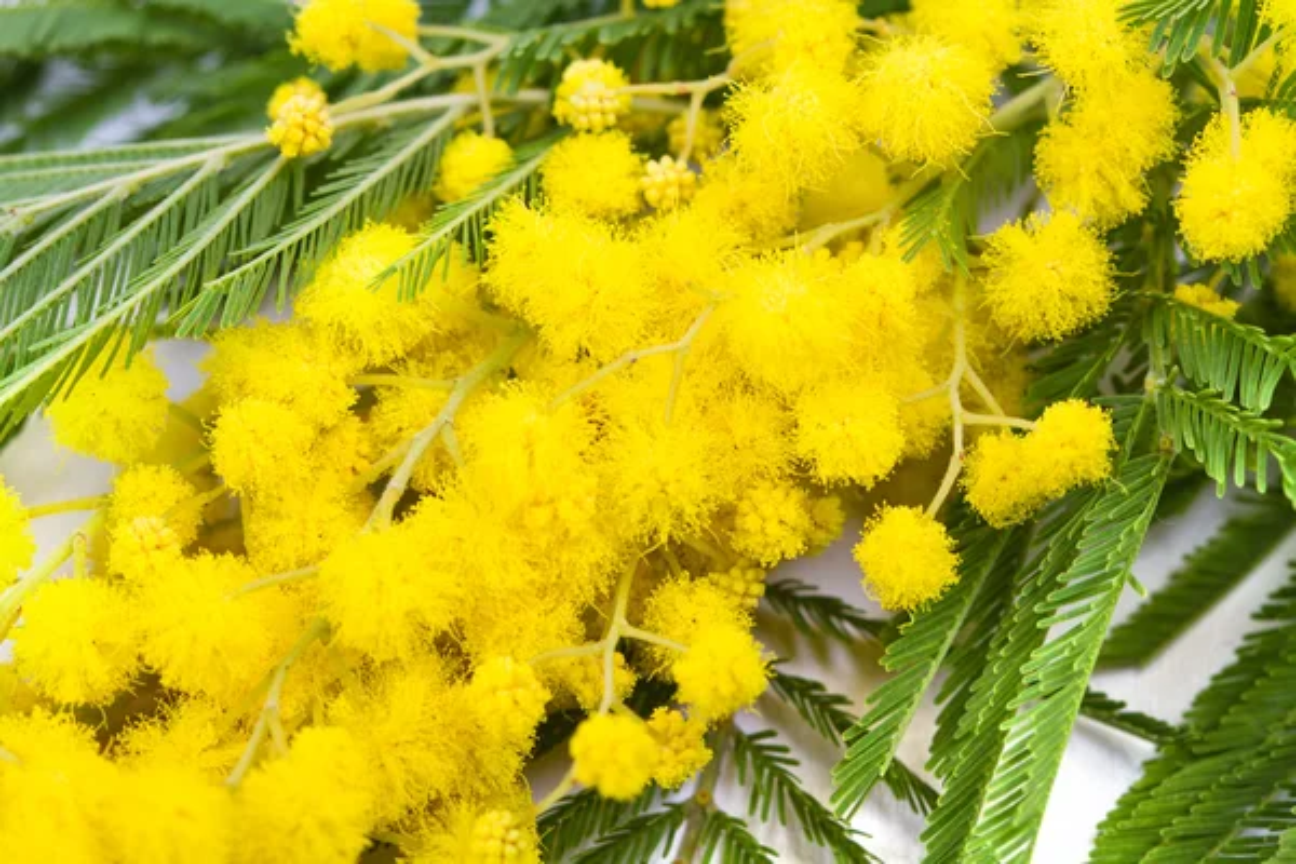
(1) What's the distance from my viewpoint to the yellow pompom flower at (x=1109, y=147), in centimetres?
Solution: 20 cm
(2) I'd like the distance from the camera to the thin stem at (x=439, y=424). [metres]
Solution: 0.20 m
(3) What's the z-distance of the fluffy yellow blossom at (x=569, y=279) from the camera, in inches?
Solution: 8 in
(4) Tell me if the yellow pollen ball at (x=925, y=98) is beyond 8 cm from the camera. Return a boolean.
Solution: True
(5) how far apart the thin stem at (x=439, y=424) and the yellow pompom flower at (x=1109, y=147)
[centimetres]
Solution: 7 cm
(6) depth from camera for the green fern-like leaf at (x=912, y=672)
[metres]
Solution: 0.20 m
